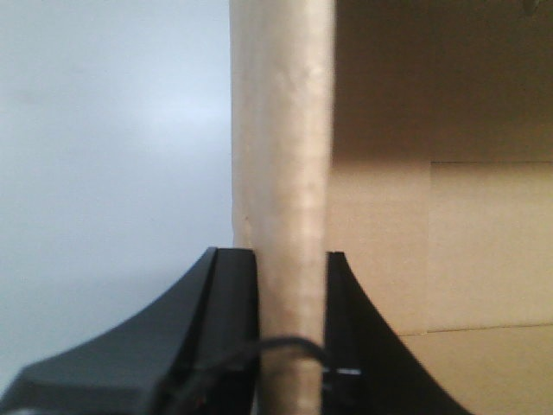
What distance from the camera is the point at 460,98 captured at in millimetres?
333

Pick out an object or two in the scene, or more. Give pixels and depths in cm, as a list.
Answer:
- box [285, 174]: 8.0 cm

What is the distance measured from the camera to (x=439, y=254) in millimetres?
337

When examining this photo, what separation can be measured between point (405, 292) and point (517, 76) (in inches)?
7.46

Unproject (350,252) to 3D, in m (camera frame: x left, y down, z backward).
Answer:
(-0.064, 0.050, -0.325)

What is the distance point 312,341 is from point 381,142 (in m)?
0.266

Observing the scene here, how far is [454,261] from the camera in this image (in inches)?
13.36

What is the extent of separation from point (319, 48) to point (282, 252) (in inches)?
1.49

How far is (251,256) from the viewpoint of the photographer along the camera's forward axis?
0.106 metres

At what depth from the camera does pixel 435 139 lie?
1.096ft

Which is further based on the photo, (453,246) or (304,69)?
(453,246)

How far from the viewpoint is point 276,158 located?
8.3 centimetres

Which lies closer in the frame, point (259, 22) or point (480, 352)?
point (259, 22)

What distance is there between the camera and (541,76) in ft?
1.110

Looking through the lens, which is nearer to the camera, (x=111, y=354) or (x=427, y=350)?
(x=111, y=354)

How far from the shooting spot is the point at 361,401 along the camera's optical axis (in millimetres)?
64

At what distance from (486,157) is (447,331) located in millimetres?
142

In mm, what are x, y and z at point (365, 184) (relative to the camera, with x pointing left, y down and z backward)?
(-75, -2, -325)
